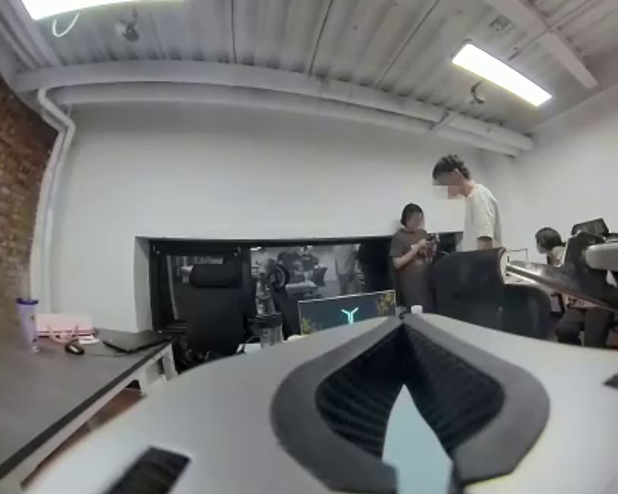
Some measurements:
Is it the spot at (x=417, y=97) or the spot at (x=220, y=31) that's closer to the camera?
the spot at (x=220, y=31)
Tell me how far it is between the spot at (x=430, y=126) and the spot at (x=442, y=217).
roughly 3.4 ft
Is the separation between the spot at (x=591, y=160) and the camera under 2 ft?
no
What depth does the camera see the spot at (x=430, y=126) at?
roughly 5.7 ft
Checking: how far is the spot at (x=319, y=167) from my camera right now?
roughly 6.8 ft
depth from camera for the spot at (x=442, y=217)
roughly 7.3 ft
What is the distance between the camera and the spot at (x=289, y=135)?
roughly 6.6 ft
